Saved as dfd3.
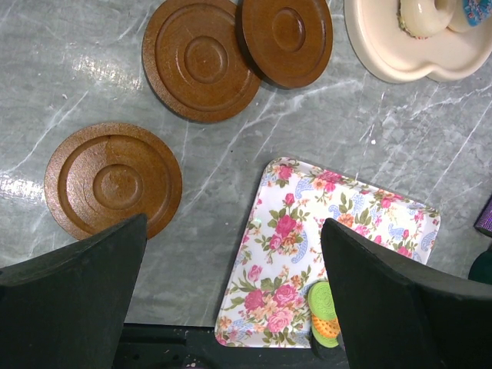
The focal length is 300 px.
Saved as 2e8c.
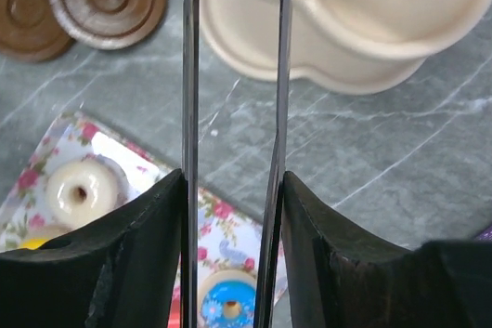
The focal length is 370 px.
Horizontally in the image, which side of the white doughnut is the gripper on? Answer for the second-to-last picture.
left
